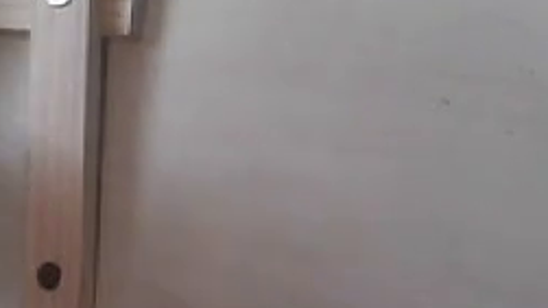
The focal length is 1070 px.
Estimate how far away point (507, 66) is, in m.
0.258
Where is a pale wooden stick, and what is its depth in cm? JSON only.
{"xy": [68, 49], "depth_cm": 27.9}
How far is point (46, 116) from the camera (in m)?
0.282
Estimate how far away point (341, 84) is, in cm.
27.0
